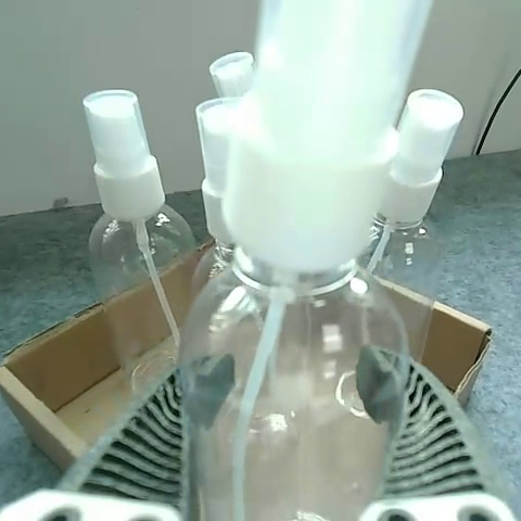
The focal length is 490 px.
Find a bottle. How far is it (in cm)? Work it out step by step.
Location: (141, 238)
Edge pixels: (90, 250), (184, 222)
Span in pixels = sqrt((184 - 90)**2 + (250 - 222)**2) = 98 px
Physical span ~ 3.8 cm
Depth = focal length * physical span / span in pixels = 490 * 3.8 / 98 = 19.0 cm
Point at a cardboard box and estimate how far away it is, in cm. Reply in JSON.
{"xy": [62, 382], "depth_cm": 22.5}
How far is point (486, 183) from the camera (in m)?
0.443
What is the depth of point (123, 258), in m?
0.189
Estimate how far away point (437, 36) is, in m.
0.412
